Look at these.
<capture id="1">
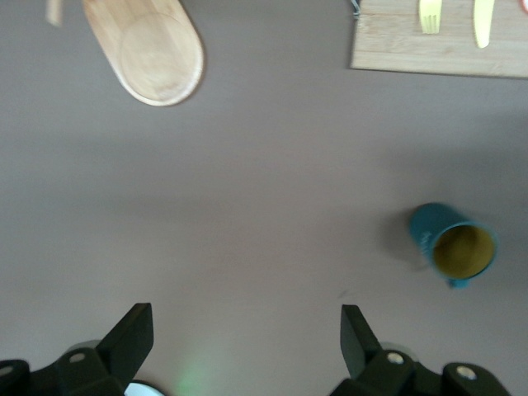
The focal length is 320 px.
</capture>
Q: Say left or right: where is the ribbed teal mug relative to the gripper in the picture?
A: right
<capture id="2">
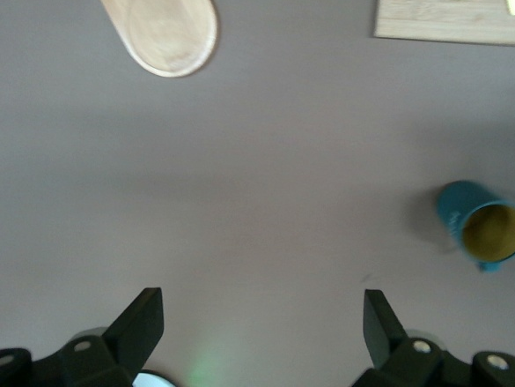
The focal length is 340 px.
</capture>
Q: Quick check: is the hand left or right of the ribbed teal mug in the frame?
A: left
